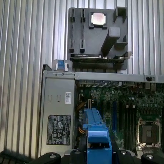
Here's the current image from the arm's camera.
Input: Find which of the blue carrier rail at (x=97, y=136) and the motherboard at (x=130, y=105) lies farther from the camera.
Output: The motherboard.
Input: Taking depth into account, what's the distance between the blue carrier rail at (x=97, y=136) and the motherboard at (x=130, y=105)? In meters, please.
Output: Approx. 0.374 metres.
Input: Is the point at (x=48, y=3) at less than 0.38 metres from the camera?
Output: No.
Input: Need to know the nearer one: the point at (x=110, y=38) or the point at (x=74, y=69).
Output: The point at (x=110, y=38).
Input: Looking at this photo, is the point at (x=99, y=137) or the point at (x=101, y=63) farther from where the picture was taken?
Output: The point at (x=101, y=63).
Input: The point at (x=101, y=63) from the point at (x=110, y=38), distance? In meters, please.
Output: Approx. 0.097 metres.
Input: Estimate depth: the point at (x=13, y=114). In meters, please.
Output: Approx. 0.478 metres.
Input: Depth reading at the point at (x=133, y=145)? In meters, please.
Output: Approx. 0.454 metres.
